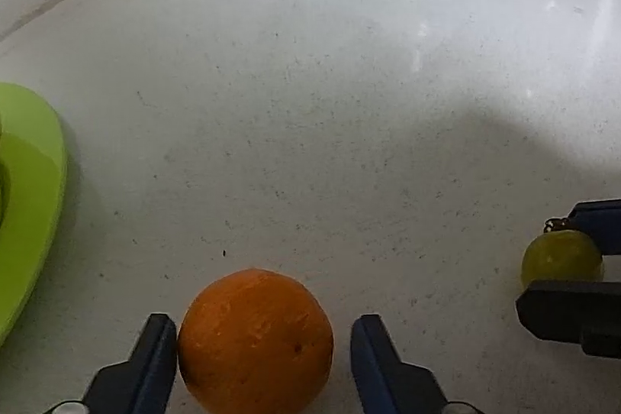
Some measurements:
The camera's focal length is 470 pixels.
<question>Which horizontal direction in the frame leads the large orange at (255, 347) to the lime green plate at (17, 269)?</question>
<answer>Left</answer>
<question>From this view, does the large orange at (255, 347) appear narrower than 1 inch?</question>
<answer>No</answer>
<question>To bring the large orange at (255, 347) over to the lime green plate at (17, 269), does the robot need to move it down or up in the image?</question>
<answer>Up</answer>
